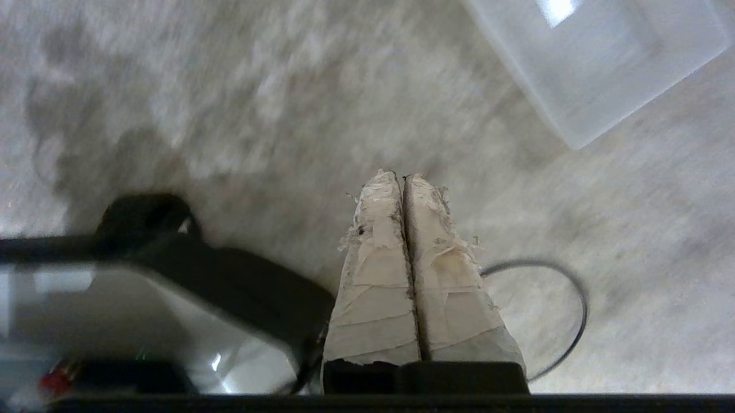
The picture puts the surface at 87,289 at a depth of 14.4 inches.
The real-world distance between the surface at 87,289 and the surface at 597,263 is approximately 25.1 inches.
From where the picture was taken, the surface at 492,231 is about 21.1 inches away.
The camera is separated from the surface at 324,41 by 18.2 inches.
